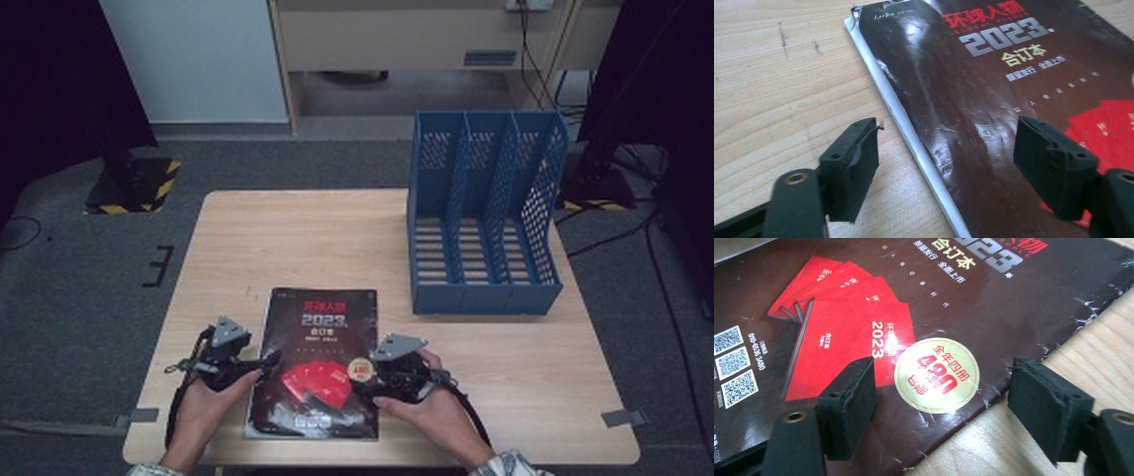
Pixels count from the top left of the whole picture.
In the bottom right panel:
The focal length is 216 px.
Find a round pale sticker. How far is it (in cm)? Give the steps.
Location: (937, 375)
Edges: (895, 375), (979, 375)
Apparent size = 979 − 895 = 84 px
Real size ≈ 4.3 cm
Depth = focal length × real size ÷ apparent size = 216 × 4.3 ÷ 84 = 11.1 cm
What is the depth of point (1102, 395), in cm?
10.7
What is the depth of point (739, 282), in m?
0.152
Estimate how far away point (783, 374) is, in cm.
9.9
